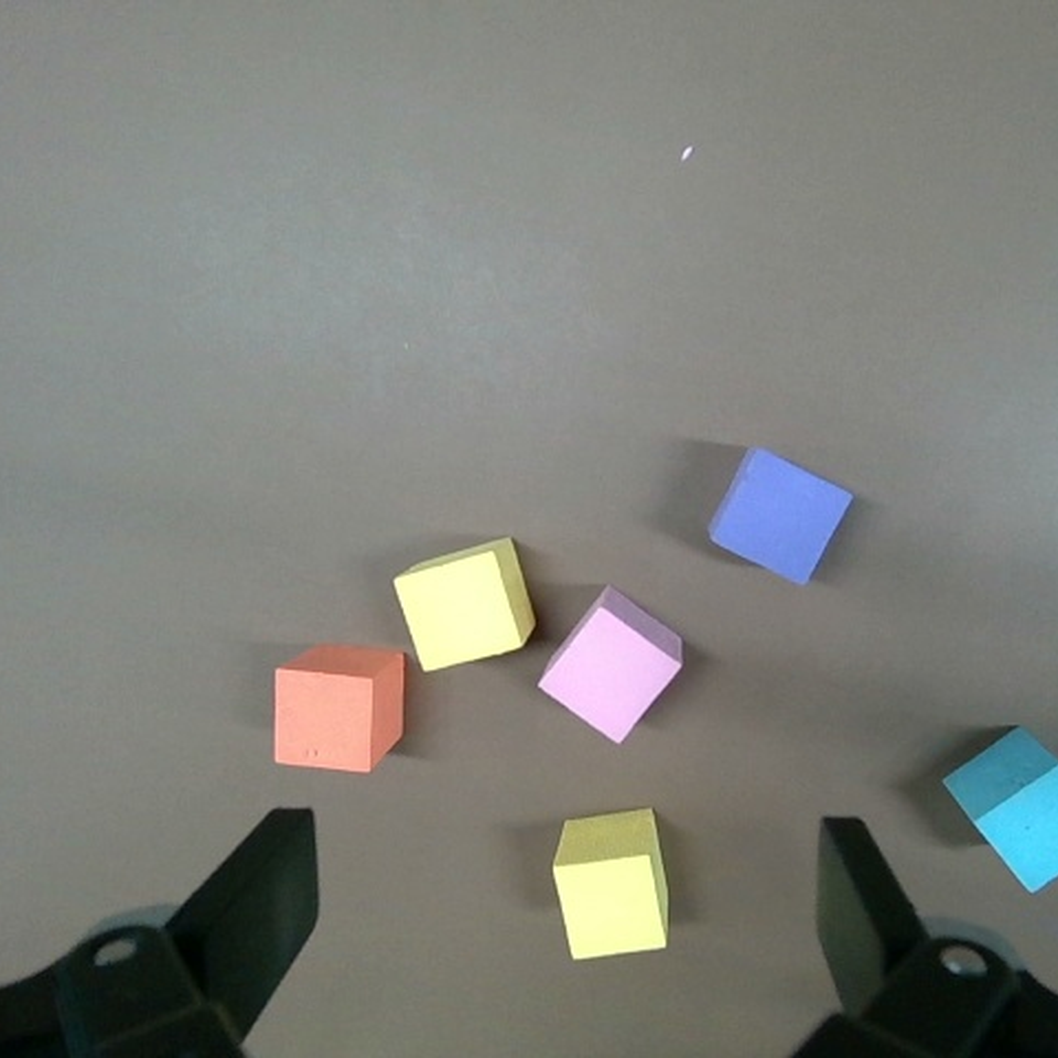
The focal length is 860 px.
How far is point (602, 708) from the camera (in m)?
0.500
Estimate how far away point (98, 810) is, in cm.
59.1
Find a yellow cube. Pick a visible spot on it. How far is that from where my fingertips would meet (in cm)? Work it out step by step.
Where the fingertips would meet: pixel (568, 861), depth ≈ 16.4 cm
Yellow cube: pixel (611, 884), depth ≈ 51.6 cm
Ahead = object depth - fingertip depth = 51.6 - 16.4 = 35.2 cm
Right of the fingertips ≈ 0.4 cm
Down from the fingertips ≈ 14.8 cm
Distance = sqrt(ahead^2 + right^2 + down^2) = sqrt(35.2^2 + 0.4^2 + 14.8^2) = 38.2 cm
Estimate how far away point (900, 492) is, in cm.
53.3
